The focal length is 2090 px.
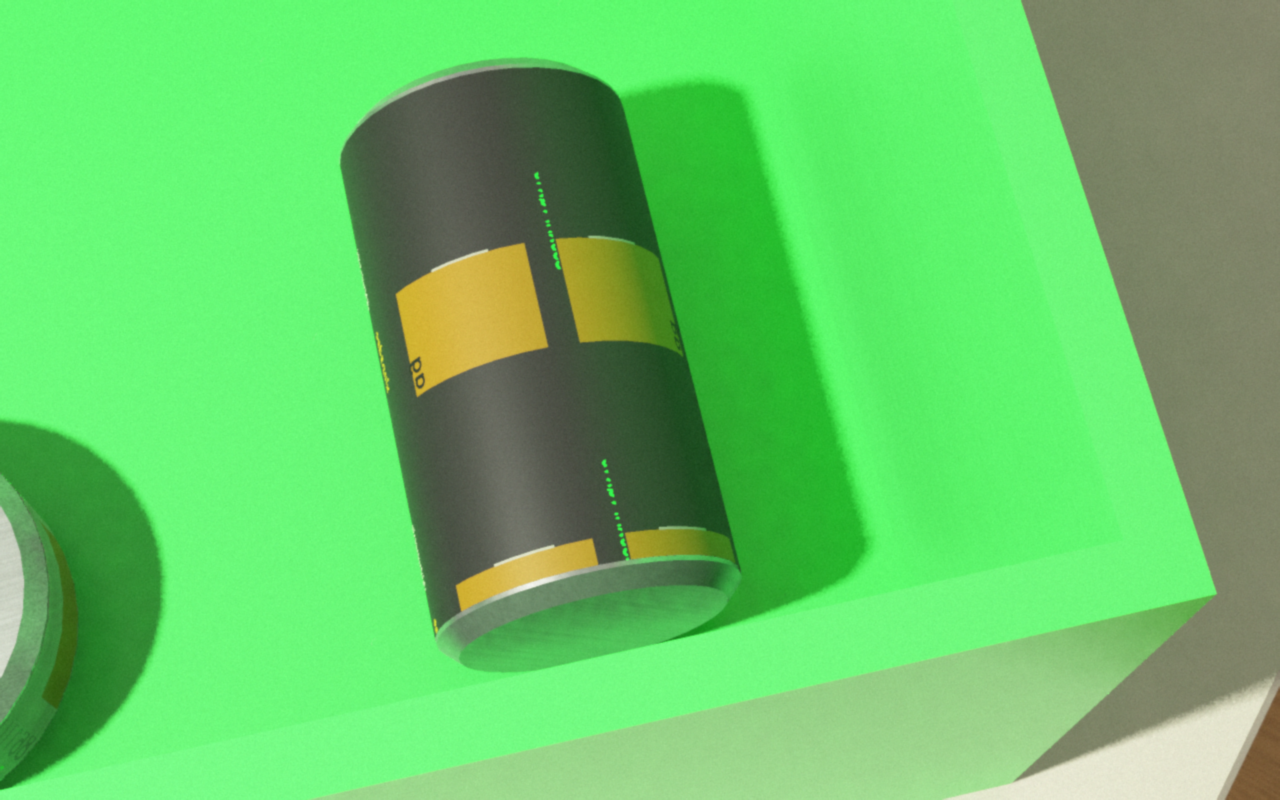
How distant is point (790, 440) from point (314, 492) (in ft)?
0.37

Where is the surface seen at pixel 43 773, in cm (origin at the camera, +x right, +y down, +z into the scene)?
(-13.2, 8.3, 46.3)

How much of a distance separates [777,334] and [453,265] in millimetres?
97

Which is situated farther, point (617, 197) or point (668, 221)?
point (668, 221)

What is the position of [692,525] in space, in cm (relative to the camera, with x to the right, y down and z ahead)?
(1.1, 2.5, 42.4)

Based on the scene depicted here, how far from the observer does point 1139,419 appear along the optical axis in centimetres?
31.6

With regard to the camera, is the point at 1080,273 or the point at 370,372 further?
the point at 370,372

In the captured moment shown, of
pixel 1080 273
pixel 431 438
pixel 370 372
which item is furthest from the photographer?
pixel 370 372

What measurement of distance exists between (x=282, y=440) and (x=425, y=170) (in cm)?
8.3

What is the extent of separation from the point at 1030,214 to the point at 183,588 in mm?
234

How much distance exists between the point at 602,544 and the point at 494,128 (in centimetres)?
9.4

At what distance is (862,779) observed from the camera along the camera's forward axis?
406mm

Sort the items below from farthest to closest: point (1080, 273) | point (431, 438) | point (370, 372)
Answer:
point (370, 372)
point (431, 438)
point (1080, 273)

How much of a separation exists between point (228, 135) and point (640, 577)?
174 millimetres

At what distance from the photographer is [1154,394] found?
0.50 m

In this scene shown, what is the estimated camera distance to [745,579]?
1.572 ft

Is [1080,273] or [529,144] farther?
[529,144]

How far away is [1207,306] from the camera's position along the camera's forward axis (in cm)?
50.6

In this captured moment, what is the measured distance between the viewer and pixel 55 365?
1.624 ft

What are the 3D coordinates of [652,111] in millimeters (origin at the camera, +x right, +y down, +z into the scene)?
(3, -72, 519)

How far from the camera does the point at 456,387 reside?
1.409 feet

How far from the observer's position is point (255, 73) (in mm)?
521

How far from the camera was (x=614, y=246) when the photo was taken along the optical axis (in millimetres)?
443
